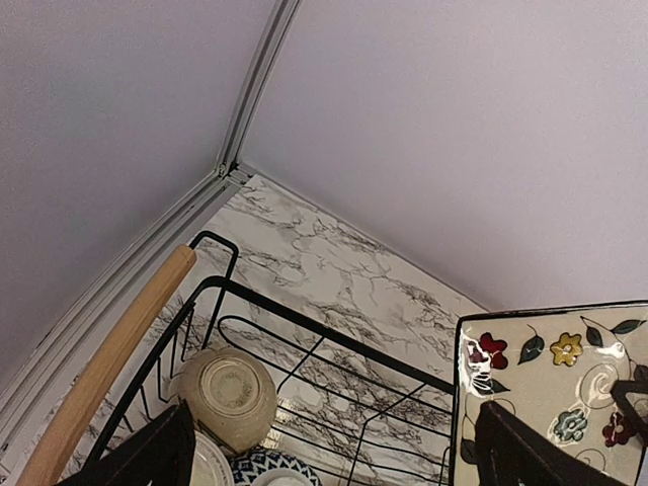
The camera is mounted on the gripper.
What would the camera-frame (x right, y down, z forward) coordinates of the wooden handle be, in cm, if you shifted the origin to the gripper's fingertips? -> (-13.5, 3.8, 3.3)
